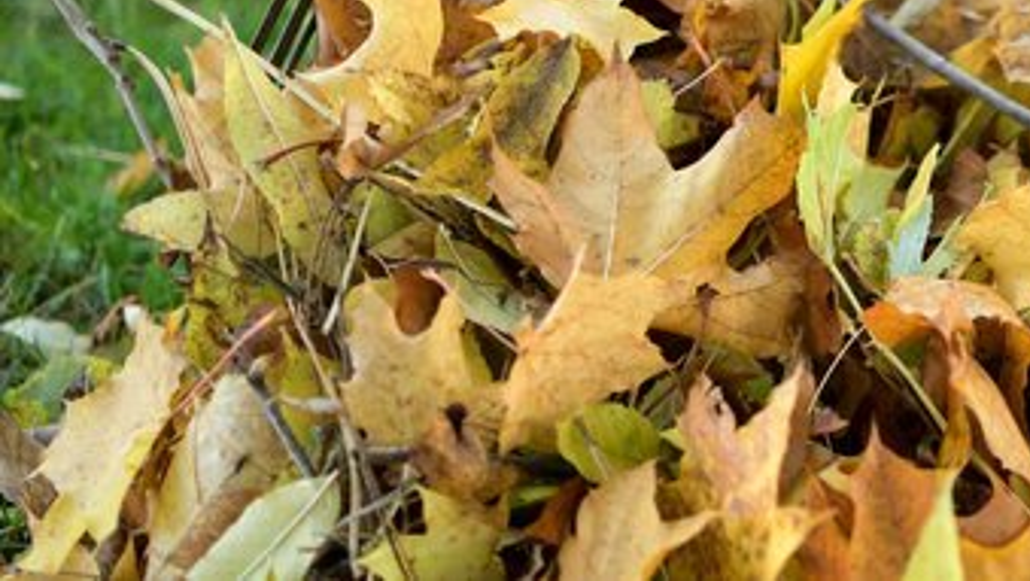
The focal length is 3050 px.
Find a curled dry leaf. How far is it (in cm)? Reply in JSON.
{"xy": [104, 448], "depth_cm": 126.8}
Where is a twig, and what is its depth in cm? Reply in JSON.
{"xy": [98, 50], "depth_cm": 130.8}
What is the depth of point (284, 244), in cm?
133.8
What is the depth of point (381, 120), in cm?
133.4
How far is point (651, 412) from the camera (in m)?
1.284
